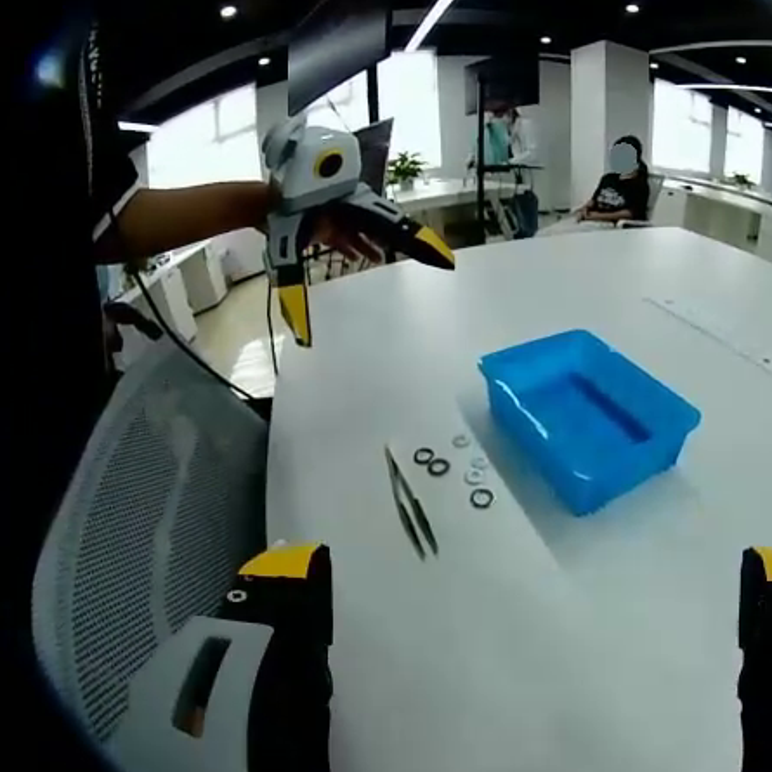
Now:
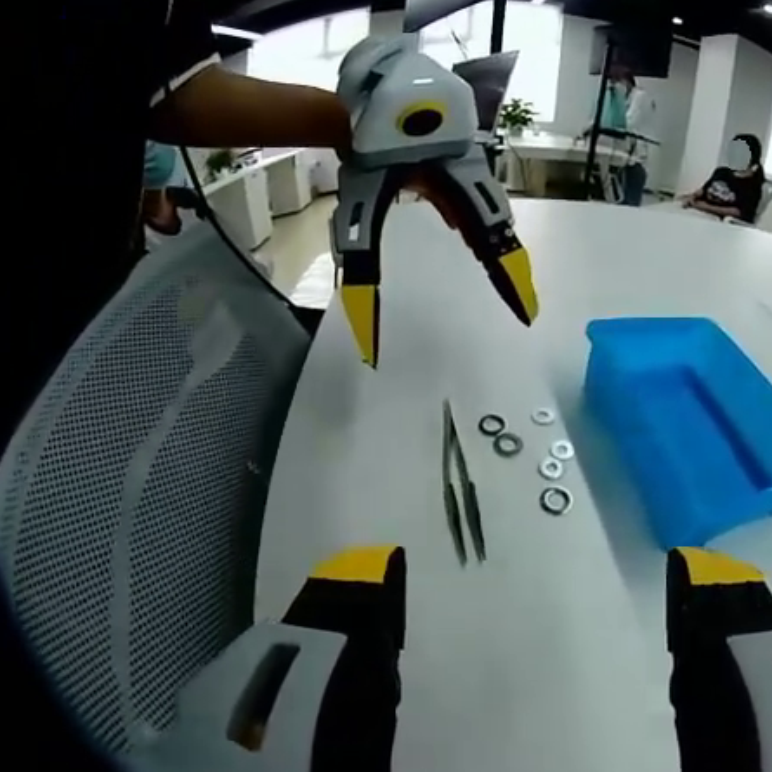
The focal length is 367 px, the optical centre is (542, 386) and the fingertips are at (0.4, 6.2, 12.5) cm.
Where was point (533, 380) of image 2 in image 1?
[449, 415]
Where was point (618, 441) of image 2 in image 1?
[521, 444]
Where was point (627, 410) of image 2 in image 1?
[522, 420]
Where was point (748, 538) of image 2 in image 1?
[651, 492]
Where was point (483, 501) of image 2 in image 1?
[428, 511]
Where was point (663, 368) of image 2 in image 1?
[552, 379]
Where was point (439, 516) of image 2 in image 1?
[398, 528]
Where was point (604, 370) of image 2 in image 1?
[500, 394]
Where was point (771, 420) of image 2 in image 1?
[646, 396]
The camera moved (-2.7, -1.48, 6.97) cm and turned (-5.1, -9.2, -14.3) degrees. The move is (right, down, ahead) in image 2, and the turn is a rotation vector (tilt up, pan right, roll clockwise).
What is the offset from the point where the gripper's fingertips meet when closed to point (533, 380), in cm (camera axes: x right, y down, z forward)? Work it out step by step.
Same point in image 1: (449, 415)
Lens distortion: too large to triangulate
Depth ≈ 28.7 cm
Right of the camera = (x − centre x) × depth / focal length = (533 − 542) × 28.7 / 367 = -0.7 cm
Down from the camera = (y − centre y) × depth / focal length = (380 − 386) × 28.7 / 367 = -0.5 cm
From the fingertips = (right, down, depth) − fingertips = (-0.7, -0.5, 28.7) − (0.4, 6.2, 12.5) = (-1.1, -6.7, 16.2) cm
Between the fingers? no
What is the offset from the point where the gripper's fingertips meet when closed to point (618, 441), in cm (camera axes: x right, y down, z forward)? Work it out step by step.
Same point in image 1: (521, 444)
Lens distortion: small
With the camera's turn undone = (521, 444) rotated by (5.1, 9.2, 14.3) degrees = (570, 412)
Disparity in x = 570 − 618 = -48 px
Pixels from centre = 570 − 542 = 28 px
Depth = (focal length × move right − pixels from centre × move ahead) / disparity = (367 × (-2.7) − 28 × 6.97) / (-48) = (-990.9 − 195.16) / (-48) = -1186.06 / (-48) = 24.7 cm
Right of the camera ≈ 5.3 cm
Down from the camera ≈ 3.8 cm
From the fingertips = (right, down, depth) − fingertips = (5.3, 3.8, 24.7) − (0.4, 6.2, 12.5) = (4.9, -2.4, 12.2) cm
Between the fingers? no
